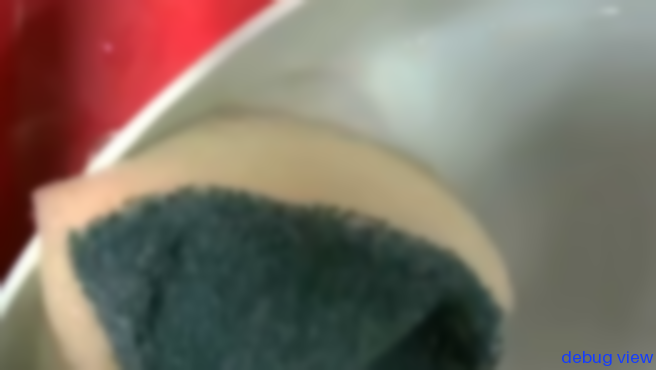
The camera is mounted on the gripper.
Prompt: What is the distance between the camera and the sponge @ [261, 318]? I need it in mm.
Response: 73 mm from the camera.

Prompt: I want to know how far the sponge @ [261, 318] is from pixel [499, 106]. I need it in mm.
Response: Somewhere around 47 mm.

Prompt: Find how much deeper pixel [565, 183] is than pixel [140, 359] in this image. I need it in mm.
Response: by 37 mm

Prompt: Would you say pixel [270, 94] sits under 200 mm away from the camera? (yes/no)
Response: yes

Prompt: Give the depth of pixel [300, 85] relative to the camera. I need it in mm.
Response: Its depth is about 92 mm.

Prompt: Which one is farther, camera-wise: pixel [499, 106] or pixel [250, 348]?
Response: That's pixel [499, 106].

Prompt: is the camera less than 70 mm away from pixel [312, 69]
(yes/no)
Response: no

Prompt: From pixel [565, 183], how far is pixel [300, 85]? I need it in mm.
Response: Looks like 41 mm.

